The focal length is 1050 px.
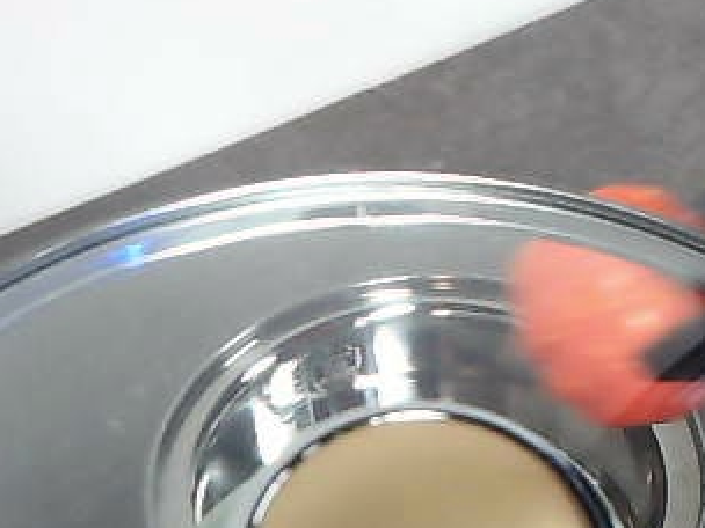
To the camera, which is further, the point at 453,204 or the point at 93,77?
the point at 93,77

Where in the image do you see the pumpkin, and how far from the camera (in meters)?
(601, 330), 0.216 meters

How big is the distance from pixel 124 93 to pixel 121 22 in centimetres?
5.6

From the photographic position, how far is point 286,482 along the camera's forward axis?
11.1 cm

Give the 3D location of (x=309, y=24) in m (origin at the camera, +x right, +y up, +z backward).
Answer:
(-0.034, 0.194, -0.886)

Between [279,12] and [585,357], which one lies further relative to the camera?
[279,12]

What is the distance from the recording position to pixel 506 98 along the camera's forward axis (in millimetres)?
915

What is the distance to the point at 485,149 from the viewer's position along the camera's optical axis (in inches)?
33.80

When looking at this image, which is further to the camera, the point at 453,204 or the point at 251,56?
the point at 251,56

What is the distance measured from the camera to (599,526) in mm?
107

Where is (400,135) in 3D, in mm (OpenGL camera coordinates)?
(40, 106, -885)

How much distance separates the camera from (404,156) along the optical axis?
863 millimetres

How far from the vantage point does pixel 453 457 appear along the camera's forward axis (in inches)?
4.39

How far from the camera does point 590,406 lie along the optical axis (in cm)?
22.6

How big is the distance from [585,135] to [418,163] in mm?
138

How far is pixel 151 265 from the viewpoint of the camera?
20.5 cm

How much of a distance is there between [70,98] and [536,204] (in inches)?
25.39

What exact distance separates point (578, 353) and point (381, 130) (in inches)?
27.19
